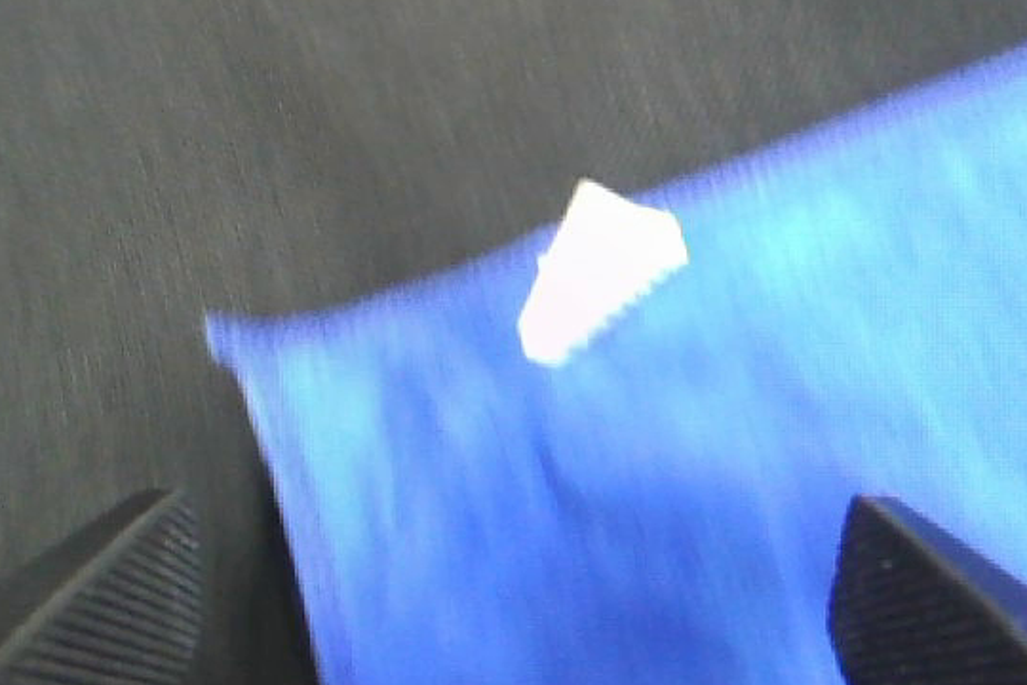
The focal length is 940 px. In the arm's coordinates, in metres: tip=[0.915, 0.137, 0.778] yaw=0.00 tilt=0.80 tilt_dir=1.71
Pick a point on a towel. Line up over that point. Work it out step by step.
Towel: at (546, 529)
Spot straight below the gripper: (550, 605)
Error right in the image ≈ -0.001 m
Error up in the image ≈ 0.012 m
Image right, in the arm's axes = (cos(yaw), sin(yaw)) = (cos(0.00), sin(0.00)) = (1.000, 0.000)
Image up, in the arm's axes = (-sin(yaw), cos(yaw)) = (0.000, 1.000)
Move = error right * image right + error up * image up = -0.001 * (1.000, 0.000) + 0.012 * (0.000, 1.000) = (-0.001, 0.012) m
Target = tip + move = (0.915, 0.137) + (-0.001, 0.012) = (0.914, 0.149) m
Length of the move = sqrt((-0.001)^2 + 0.012^2) = 0.012 m
Lined up before the move (within 0.02 m)? 0.012 < 0.02, so yes
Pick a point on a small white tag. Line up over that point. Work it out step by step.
Small white tag: at (598, 271)
Spot straight below the gripper: (550, 605)
Error right in the image ≈ 0.009 m
Error up in the image ≈ 0.062 m
Image right, in the arm's axes = (cos(yaw), sin(yaw)) = (cos(0.00), sin(0.00)) = (1.000, 0.000)
Image up, in the arm's axes = (-sin(yaw), cos(yaw)) = (0.000, 1.000)
Move = error right * image right + error up * image up = 0.009 * (1.000, 0.000) + 0.062 * (0.000, 1.000) = (0.009, 0.062) m
Target = tip + move = (0.915, 0.137) + (0.009, 0.062) = (0.924, 0.199) m
Length of the move = sqrt(0.009^2 + 0.062^2) = 0.063 m
Lined up before the move (within 0.02 m)? 0.063 >= 0.02, so no
